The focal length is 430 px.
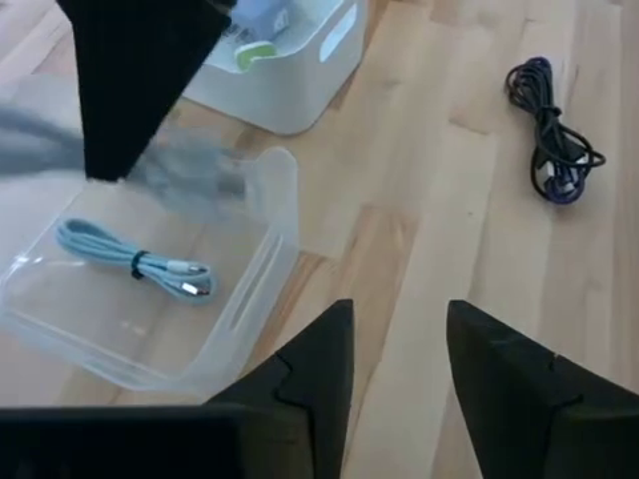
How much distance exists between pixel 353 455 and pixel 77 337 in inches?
7.41

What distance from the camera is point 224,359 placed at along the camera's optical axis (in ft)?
0.872

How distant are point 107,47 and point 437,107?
26.7cm

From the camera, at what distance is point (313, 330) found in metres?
0.086

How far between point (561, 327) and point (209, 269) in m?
0.231

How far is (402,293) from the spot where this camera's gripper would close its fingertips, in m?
0.178

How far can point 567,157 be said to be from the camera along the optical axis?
0.293 m

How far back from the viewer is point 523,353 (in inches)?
2.82

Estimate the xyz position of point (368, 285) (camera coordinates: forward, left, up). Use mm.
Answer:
(286, -33, -31)

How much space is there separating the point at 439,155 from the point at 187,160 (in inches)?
7.73

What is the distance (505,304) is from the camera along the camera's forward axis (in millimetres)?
274

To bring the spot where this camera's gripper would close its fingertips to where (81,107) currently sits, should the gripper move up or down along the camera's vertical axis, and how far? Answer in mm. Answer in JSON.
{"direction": "up", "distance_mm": 67}

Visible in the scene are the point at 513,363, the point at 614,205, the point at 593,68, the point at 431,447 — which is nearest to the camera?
the point at 513,363

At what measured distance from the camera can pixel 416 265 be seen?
290 mm

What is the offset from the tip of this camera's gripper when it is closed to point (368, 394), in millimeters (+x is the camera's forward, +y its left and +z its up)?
(147, -8, -72)

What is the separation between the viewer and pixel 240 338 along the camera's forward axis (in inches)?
10.69

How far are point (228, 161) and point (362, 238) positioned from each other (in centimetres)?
12.3

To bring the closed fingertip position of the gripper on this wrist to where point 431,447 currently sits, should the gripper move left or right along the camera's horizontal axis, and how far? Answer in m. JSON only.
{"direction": "right", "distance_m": 0.043}

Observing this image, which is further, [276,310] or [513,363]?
[276,310]

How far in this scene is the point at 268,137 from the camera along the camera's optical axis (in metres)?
0.347

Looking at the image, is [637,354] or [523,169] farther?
[523,169]

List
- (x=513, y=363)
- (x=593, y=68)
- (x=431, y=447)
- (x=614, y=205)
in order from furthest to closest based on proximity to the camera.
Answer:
(x=593, y=68) > (x=614, y=205) > (x=431, y=447) > (x=513, y=363)

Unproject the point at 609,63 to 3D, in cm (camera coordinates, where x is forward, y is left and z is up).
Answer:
(36.9, -26.5, 16.2)

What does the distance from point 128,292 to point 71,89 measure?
0.201 m

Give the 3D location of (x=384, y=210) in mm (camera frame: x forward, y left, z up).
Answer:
(311, -47, 21)

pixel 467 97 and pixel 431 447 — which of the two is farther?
pixel 467 97

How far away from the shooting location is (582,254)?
285 millimetres
